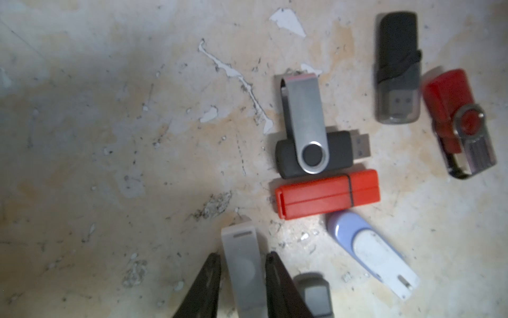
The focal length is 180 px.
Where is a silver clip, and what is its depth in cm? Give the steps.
Location: (299, 86)
Edges: (286, 127), (324, 121)
Apparent span = sqrt((324 - 286)^2 + (127 - 121)^2) = 38 px
Physical span: about 1.9 cm
Depth = focal length * physical span / apparent span = 180 * 1.9 / 38 = 9.0 cm
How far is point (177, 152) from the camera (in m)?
0.093
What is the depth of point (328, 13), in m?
0.096
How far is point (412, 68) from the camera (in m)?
0.092
